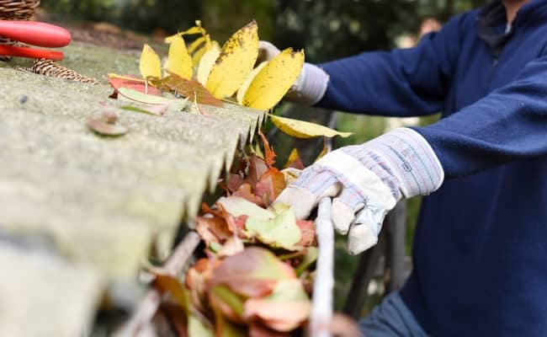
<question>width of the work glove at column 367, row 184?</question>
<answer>Approximately 0.13 meters</answer>
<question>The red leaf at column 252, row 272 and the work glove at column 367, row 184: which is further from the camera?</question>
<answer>The work glove</answer>
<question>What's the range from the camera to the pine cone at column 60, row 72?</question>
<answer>Approximately 1.42 meters</answer>
